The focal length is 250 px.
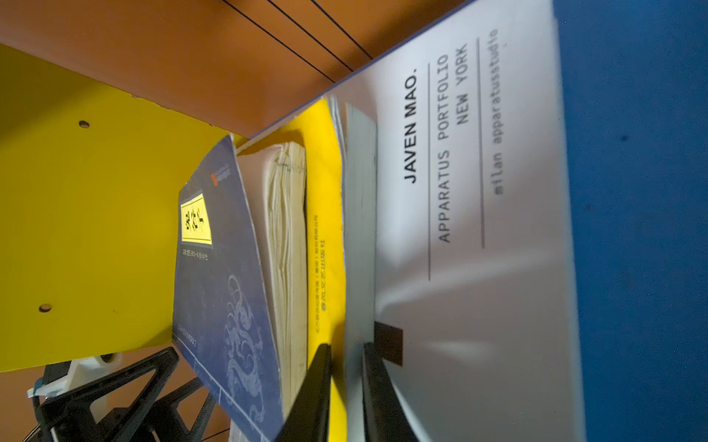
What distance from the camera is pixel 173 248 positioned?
0.23 meters

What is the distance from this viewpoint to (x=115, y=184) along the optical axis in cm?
20.3

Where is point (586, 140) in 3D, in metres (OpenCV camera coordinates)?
(0.080, -0.023, 0.082)

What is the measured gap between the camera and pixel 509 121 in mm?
75

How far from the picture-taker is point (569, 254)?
0.207 feet

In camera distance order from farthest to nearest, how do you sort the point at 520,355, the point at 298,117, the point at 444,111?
the point at 298,117
the point at 444,111
the point at 520,355

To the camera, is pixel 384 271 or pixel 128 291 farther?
pixel 128 291

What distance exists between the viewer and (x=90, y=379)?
0.764 ft

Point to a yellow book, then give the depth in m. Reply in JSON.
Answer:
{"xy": [326, 248], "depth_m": 0.099}

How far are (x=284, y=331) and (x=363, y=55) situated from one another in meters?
0.33

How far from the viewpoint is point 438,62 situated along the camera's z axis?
0.306 ft

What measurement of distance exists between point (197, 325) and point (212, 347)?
3.2cm

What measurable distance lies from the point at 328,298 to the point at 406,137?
2.65 inches

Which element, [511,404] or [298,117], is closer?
[511,404]

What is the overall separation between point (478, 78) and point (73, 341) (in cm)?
29.2

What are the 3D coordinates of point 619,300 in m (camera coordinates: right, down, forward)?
(0.080, 0.024, 0.073)

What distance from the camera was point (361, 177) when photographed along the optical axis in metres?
0.10

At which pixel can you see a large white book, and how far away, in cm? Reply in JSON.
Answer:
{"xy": [479, 268], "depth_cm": 7.6}

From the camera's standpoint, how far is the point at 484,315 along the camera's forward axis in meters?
0.07
